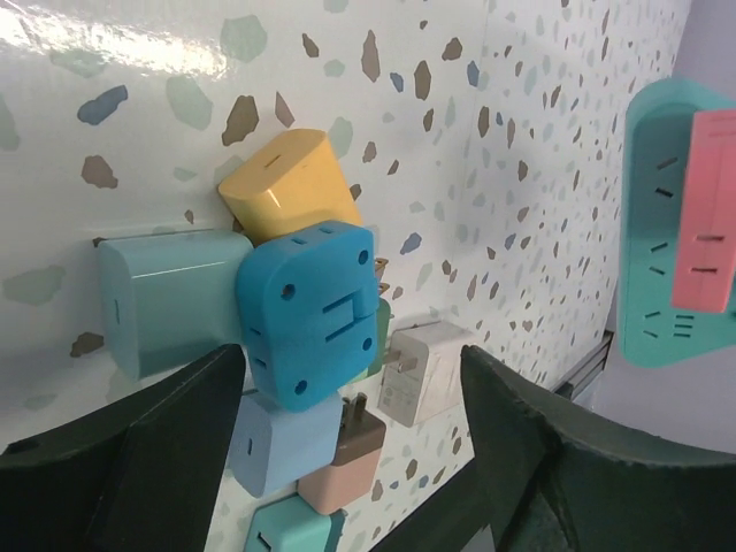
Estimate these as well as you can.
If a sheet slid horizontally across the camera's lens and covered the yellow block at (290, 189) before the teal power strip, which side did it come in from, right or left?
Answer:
Left.
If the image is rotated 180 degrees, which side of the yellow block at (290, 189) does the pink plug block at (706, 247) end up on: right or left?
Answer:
Left.
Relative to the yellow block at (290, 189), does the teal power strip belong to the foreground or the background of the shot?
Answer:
The background.
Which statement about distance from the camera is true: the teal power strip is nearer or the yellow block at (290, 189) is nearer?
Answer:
The yellow block is nearer.
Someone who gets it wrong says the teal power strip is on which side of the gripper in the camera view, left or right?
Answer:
Left.
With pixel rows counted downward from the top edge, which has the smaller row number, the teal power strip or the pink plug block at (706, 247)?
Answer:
The pink plug block.
